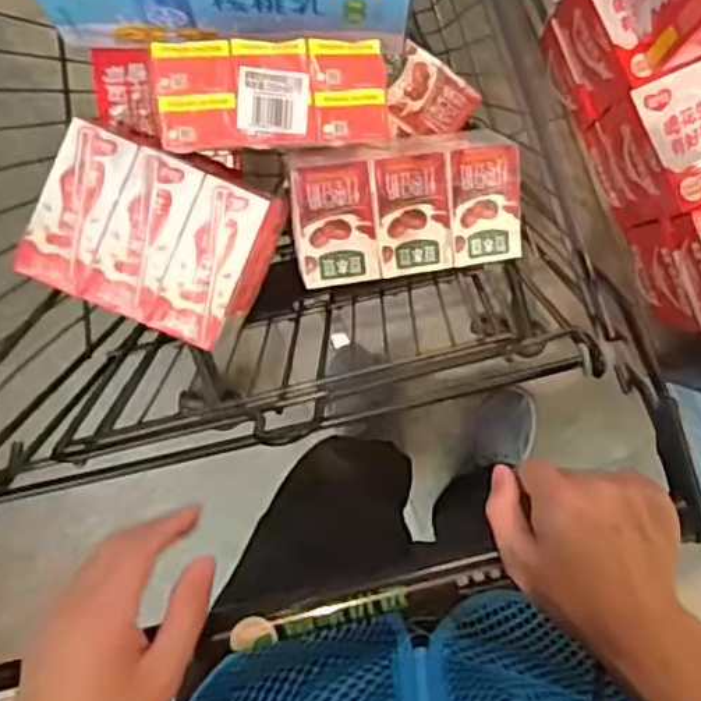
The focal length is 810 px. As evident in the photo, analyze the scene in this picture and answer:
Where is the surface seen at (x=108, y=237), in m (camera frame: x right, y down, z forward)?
(-0.186, -0.096, 0.686)

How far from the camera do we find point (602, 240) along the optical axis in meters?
1.394

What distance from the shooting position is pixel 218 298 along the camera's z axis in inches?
26.72

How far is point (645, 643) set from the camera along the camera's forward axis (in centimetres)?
44.2

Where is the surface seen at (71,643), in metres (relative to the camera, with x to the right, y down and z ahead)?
(-0.135, 0.144, 0.464)

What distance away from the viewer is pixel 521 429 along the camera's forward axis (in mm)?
1386

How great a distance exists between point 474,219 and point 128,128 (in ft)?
1.039

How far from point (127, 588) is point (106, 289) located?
29.1 cm

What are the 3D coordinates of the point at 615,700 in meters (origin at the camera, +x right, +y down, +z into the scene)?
(0.151, 0.193, 0.456)

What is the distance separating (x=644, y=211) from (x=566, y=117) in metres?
0.254

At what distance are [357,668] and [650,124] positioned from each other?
0.832 m

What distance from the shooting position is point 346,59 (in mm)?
614

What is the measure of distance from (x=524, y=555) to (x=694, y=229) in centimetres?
74.9

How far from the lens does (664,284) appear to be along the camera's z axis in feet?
4.038

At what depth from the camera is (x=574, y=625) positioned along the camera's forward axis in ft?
1.502

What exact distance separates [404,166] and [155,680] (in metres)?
0.413

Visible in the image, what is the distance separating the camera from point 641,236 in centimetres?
128.0

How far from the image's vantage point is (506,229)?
28.12 inches
